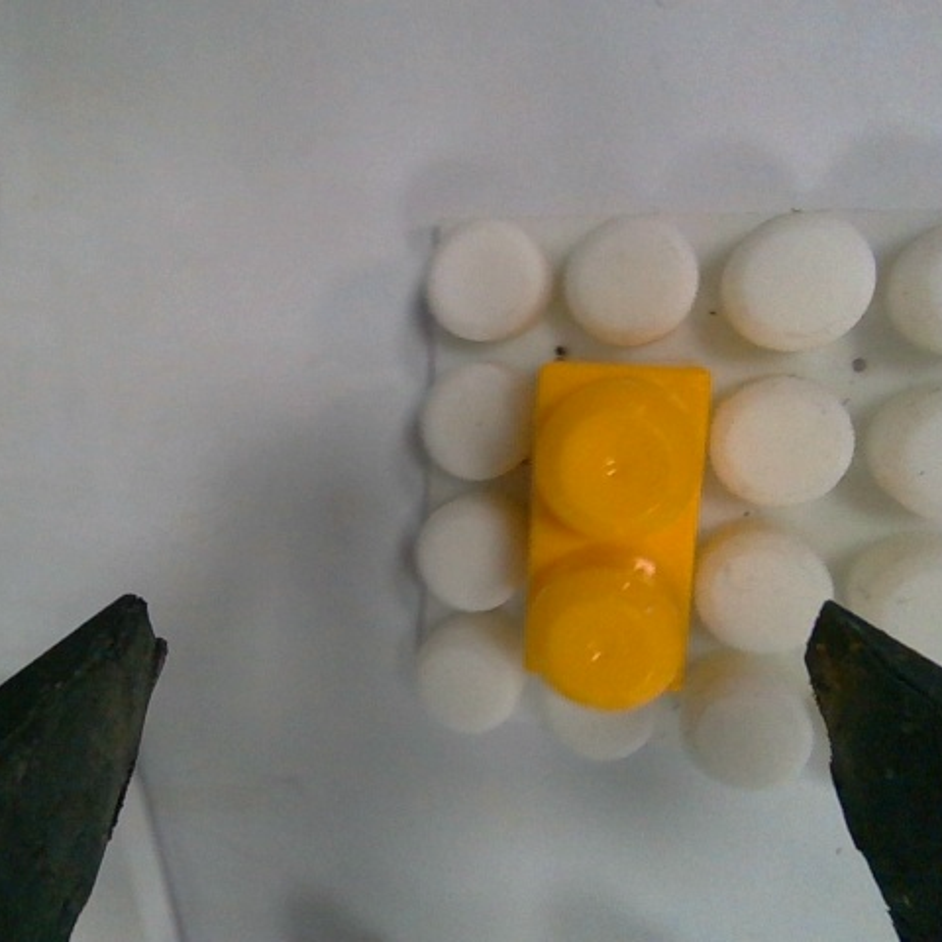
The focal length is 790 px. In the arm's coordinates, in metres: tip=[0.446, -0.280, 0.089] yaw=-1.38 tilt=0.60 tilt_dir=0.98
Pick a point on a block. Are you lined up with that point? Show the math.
Block: pixel (613, 532)
Where the gripper would land if lowered vertically: (560, 559)
Offset right in the picture: about 0.010 m
Offset up in the picture: about 0.007 m
Picture right, in the arm's axes = (cos(yaw), sin(yaw)) = (cos(-1.38), sin(-1.38)) = (0.190, -0.982)
Picture up, in the arm's axes = (-sin(yaw), cos(yaw)) = (0.982, 0.190)
Move = offset right * picture right + offset up * picture up = 0.010 * (0.190, -0.982) + 0.007 * (0.982, 0.190) = (0.009, -0.008) m
New position = tip + move = (0.446, -0.280) + (0.009, -0.008) = (0.455, -0.288) m
Distance to move = sqrt(0.009^2 + (-0.008)^2) = 0.012 m
Lined up (within 0.02 m)? 0.012 < 0.02, so yes
